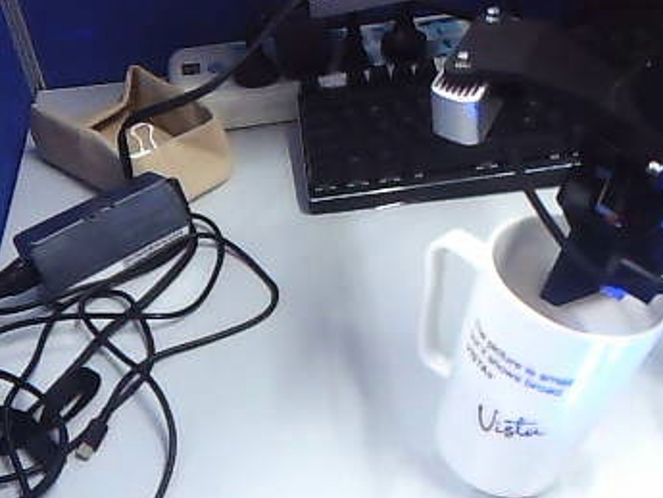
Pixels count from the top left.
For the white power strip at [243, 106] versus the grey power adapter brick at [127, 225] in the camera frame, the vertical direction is up.
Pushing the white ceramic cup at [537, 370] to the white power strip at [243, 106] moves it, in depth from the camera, farther
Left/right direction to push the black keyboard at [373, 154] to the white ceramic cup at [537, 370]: right.
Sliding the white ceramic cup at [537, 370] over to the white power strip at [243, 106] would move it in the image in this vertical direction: up.
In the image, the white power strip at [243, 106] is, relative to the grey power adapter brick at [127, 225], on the right.
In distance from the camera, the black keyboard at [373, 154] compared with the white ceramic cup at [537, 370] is farther.
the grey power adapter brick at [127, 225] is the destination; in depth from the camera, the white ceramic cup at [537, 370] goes farther
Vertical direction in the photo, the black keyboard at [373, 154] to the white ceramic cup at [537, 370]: down.
